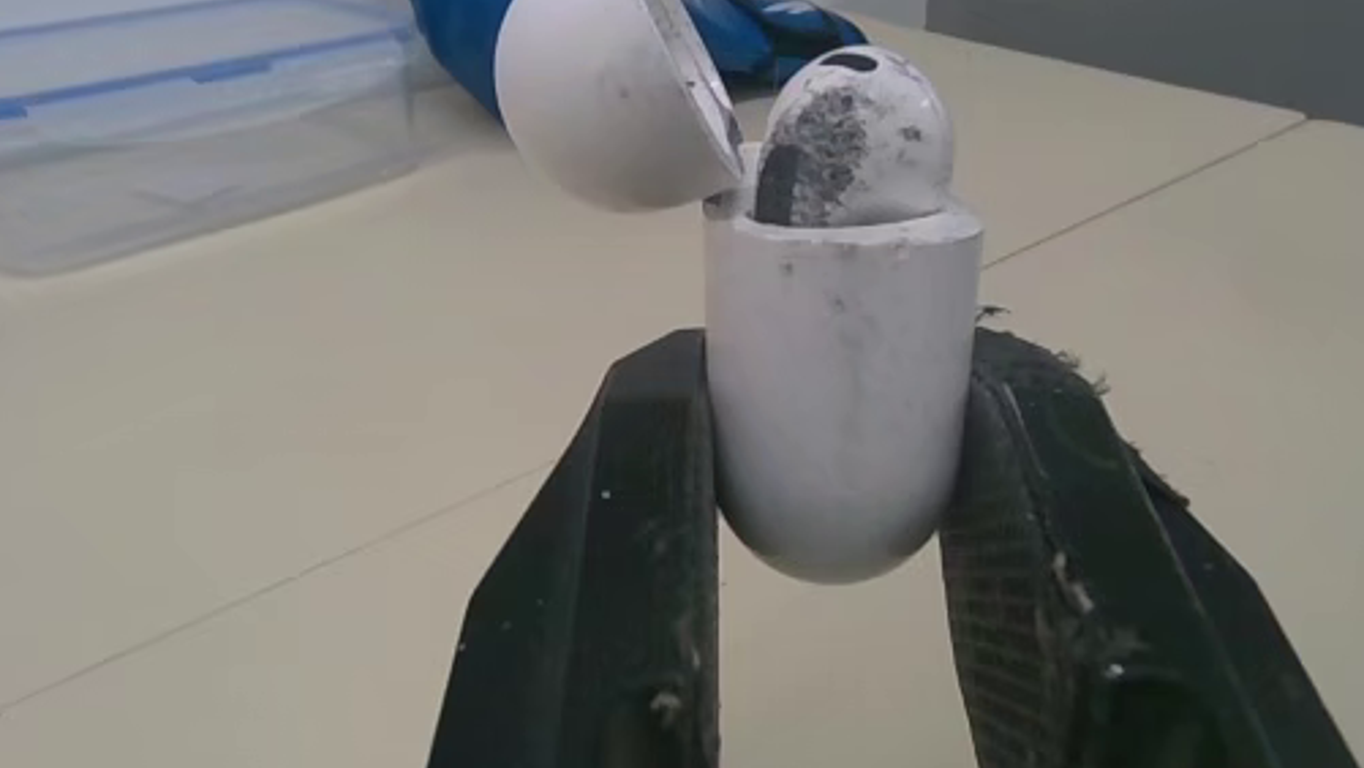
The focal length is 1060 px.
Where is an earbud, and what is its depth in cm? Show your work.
Location: (858, 129)
Opposite edges: (766, 137), (951, 137)
Apparent size = 951 - 766 = 185 px
Physical size: about 1.3 cm
Depth = focal length * physical size / apparent size = 1060 * 1.3 / 185 = 7.4 cm
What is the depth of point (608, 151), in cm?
7.4
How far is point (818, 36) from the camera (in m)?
0.642
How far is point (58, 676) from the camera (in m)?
0.225
